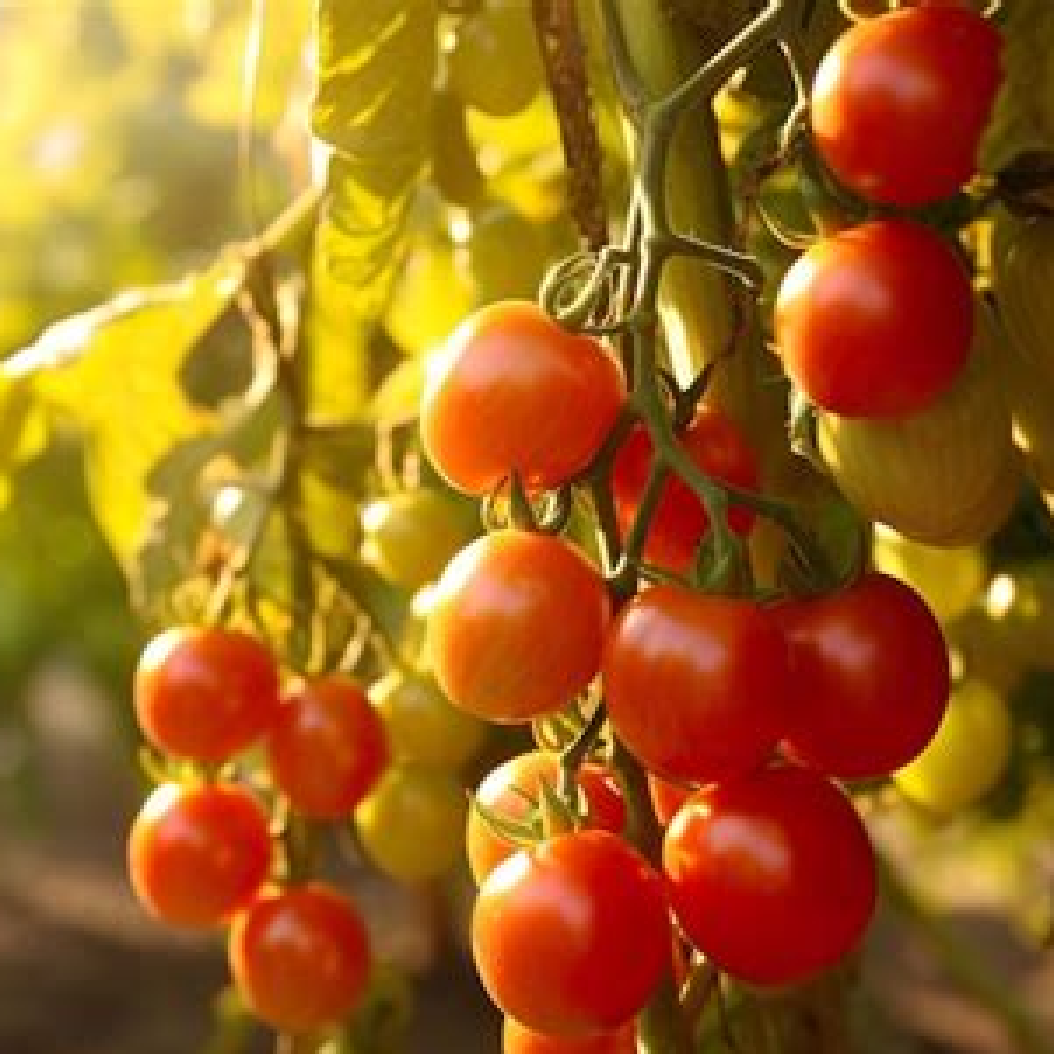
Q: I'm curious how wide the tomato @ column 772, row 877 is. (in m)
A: The breadth of the tomato @ column 772, row 877 is about 0.031 m.
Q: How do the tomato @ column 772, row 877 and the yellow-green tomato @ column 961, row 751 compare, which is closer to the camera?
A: Between the yellow-green tomato @ column 961, row 751 and the tomato @ column 772, row 877, the nearer to the camera turns out to be the tomato.
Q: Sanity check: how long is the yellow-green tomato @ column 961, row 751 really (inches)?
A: The length of the yellow-green tomato @ column 961, row 751 is about 1.0 in.
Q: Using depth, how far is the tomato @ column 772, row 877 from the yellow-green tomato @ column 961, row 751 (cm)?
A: The vector from the tomato @ column 772, row 877 to the yellow-green tomato @ column 961, row 751 has a length of 16.1 cm.
